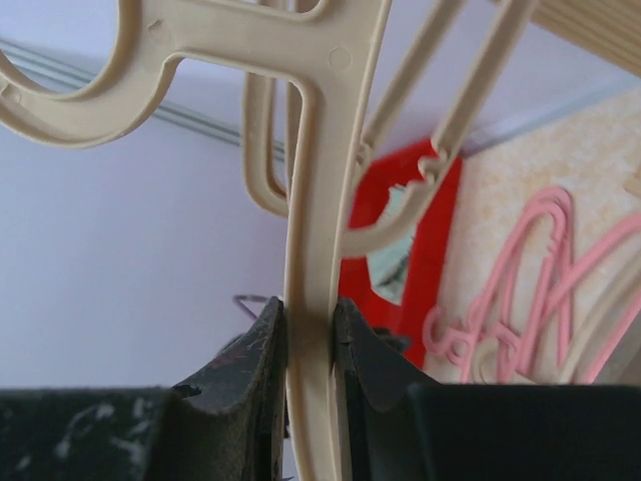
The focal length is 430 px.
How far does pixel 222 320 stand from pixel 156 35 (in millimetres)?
822

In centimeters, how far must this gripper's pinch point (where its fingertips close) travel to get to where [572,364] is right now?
47.3

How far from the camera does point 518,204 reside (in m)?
0.646

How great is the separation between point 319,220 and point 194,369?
82.1 cm

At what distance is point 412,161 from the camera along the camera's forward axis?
0.868 m

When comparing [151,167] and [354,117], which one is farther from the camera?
[151,167]

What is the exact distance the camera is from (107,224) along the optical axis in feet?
2.721

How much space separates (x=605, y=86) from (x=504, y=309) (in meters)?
0.326

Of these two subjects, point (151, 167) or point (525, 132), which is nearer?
point (525, 132)

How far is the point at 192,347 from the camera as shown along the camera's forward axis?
33.90 inches

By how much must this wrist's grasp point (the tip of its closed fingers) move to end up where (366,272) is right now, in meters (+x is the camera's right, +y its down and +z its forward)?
(0.106, 0.051, 0.843)

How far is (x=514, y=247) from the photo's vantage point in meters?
0.619

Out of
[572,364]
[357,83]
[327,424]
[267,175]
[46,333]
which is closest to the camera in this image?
[357,83]

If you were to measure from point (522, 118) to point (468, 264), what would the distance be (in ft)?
0.808

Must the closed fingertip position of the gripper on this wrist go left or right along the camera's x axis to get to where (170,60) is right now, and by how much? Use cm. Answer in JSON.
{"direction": "left", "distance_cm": 3.8}

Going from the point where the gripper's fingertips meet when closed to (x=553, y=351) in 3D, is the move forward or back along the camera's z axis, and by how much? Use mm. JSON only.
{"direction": "forward", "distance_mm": 377}

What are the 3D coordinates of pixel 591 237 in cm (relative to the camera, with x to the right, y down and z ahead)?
(33.3, -0.3, 52.2)

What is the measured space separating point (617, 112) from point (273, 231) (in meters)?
0.655

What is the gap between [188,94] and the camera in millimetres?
837

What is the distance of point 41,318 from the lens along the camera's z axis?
0.767 m

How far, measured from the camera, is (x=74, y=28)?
70.2 centimetres

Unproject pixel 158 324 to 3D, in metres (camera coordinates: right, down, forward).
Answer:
(-0.313, 0.162, 0.841)

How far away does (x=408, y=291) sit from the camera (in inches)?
30.30

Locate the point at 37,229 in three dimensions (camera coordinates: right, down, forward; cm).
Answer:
(-51.0, -1.9, 78.3)

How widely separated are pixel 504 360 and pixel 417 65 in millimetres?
471

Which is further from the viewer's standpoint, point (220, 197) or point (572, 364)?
point (220, 197)

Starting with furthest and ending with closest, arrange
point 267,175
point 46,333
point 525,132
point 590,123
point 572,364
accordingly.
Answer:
point 46,333 > point 525,132 > point 590,123 > point 572,364 > point 267,175
